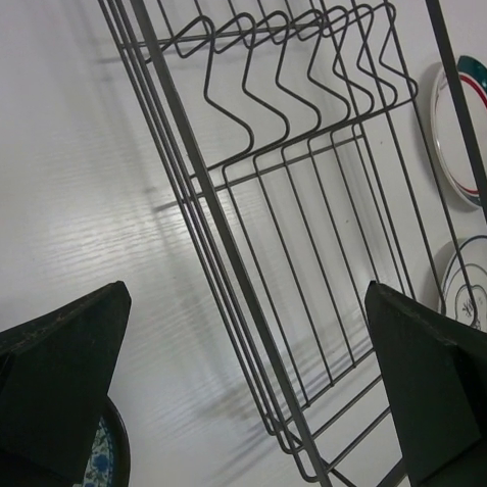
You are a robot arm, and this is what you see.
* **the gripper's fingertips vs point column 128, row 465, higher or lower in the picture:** Higher.
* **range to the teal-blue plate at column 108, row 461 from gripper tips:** 18.5 cm.
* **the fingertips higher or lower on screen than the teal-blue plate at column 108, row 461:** Higher.
